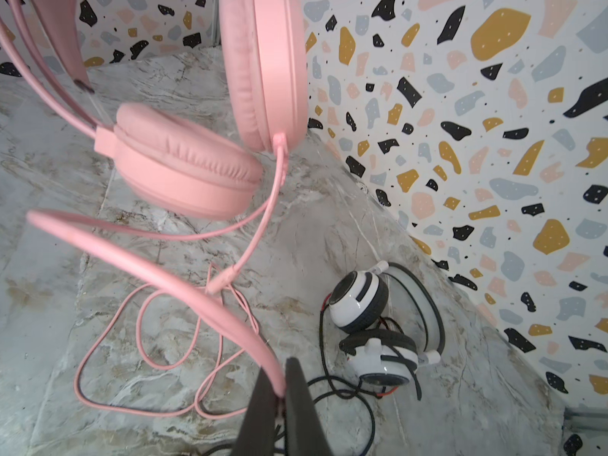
Give me the depth of the spot at pixel (49, 268). Use a full sentence. The z-distance from the camera to the spot at pixel (49, 268) is 317 mm.
Is the spot at pixel (393, 62) nearer to the camera than the spot at pixel (212, 383), or the other way round? Use a full sentence. For the spot at pixel (212, 383) versus the spot at pixel (393, 62), closer to the camera is the spot at pixel (212, 383).
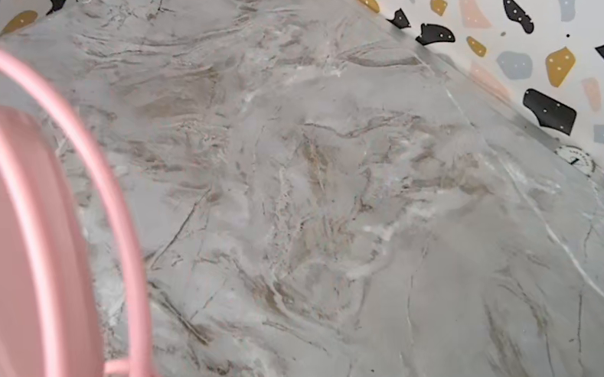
Give me the depth of the spot at pixel (391, 173). Use a full sentence. The z-distance from the camera to the spot at pixel (391, 173) is 504 mm.
Is the spot at pixel (519, 301) nearer to the camera than the spot at pixel (256, 60), or the other way round? Use a full sentence. For the spot at pixel (256, 60) versus the spot at pixel (519, 301), closer to the camera is the spot at pixel (519, 301).
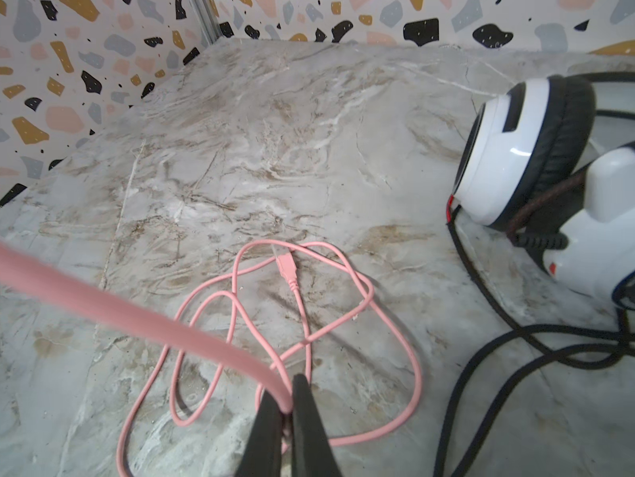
Give me the depth of the spot at pixel (565, 45). Use a full sentence. The z-distance from the camera to the spot at pixel (565, 45) is 385 mm.
Is the spot at pixel (341, 322) nearer to the camera than the spot at pixel (51, 58), or the other way round? Use a full sentence. For the spot at pixel (51, 58) versus the spot at pixel (341, 322), closer to the camera is the spot at pixel (341, 322).
